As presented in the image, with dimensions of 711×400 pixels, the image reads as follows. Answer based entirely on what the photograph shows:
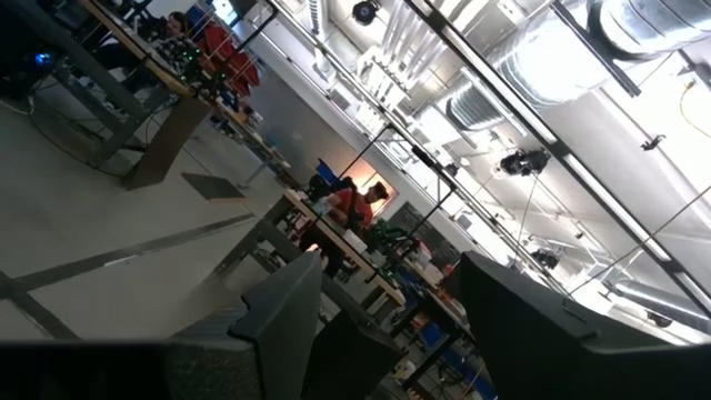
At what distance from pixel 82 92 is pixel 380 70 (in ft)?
10.937

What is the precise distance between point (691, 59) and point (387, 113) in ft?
11.533

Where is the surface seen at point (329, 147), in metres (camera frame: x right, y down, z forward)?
(-0.415, -0.795, 5.112)

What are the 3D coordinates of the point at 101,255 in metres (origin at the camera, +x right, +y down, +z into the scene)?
(-1.426, 0.287, 1.977)

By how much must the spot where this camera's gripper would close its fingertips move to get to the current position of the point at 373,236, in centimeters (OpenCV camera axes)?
(11.9, 26.0, 296.0)

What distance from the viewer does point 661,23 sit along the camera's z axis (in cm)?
141.5

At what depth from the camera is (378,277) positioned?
8.564 feet

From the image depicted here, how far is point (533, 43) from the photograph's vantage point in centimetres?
215.4

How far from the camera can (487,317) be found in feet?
0.284

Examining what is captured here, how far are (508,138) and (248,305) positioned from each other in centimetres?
434.8

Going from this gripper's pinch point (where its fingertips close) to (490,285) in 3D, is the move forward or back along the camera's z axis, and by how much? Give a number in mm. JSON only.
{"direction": "back", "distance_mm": 25}

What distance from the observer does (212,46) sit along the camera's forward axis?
3451mm

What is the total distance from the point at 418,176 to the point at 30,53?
385.2cm

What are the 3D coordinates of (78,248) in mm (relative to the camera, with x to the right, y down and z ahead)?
(-1486, 239, 1887)

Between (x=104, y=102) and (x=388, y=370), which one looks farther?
(x=104, y=102)

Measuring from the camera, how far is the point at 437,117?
470.5 cm

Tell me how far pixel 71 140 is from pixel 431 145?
13.112ft

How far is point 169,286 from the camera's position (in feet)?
7.257

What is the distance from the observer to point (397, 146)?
464.6cm

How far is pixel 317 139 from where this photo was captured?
201.59 inches

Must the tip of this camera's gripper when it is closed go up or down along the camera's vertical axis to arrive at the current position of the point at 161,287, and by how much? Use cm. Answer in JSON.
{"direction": "down", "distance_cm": 48.5}

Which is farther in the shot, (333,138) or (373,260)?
(333,138)

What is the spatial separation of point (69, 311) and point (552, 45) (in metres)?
2.761

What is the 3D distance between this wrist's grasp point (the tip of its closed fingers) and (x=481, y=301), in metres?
0.029

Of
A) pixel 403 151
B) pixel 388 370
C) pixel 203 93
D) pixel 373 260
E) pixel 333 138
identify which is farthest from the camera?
pixel 333 138

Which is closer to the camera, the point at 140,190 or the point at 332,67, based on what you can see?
the point at 140,190

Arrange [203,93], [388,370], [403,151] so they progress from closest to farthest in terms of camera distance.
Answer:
[388,370] → [203,93] → [403,151]
